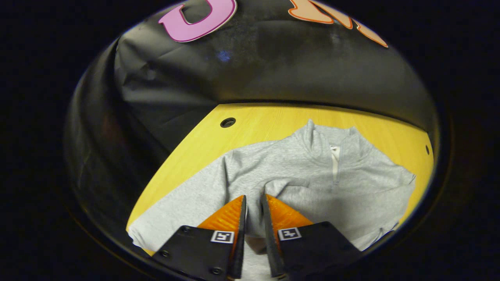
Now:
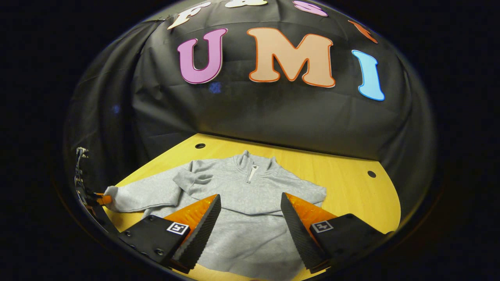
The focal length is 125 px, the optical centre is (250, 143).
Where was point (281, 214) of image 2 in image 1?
[380, 226]
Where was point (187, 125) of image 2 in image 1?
[201, 97]
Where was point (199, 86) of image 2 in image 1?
[205, 40]
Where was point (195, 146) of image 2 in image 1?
[221, 125]
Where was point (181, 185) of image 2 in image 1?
hidden
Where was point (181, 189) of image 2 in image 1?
hidden
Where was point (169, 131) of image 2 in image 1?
[181, 112]
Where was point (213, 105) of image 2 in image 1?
[233, 59]
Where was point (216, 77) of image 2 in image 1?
[231, 20]
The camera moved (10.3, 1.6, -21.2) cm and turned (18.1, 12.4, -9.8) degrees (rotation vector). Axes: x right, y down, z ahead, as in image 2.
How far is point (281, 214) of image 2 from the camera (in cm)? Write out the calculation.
Match in image 1: (380, 226)
Lens distortion: too large to triangulate
Depth ≈ 25.0 cm
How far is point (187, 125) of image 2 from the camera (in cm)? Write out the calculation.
Match in image 1: (201, 97)
Lens distortion: too large to triangulate
Depth ≈ 66.3 cm
